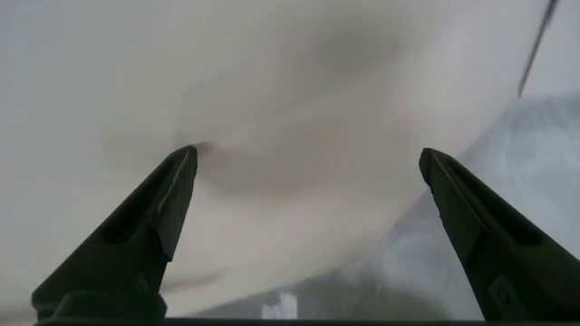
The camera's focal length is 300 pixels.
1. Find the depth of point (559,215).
Depth: 20.0 inches.
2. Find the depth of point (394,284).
Depth: 24.3 inches.
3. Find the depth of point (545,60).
Depth: 14.8 inches.
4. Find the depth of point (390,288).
Depth: 24.4 inches.
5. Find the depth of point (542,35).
Depth: 13.1 inches.
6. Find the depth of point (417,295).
Depth: 23.2 inches.
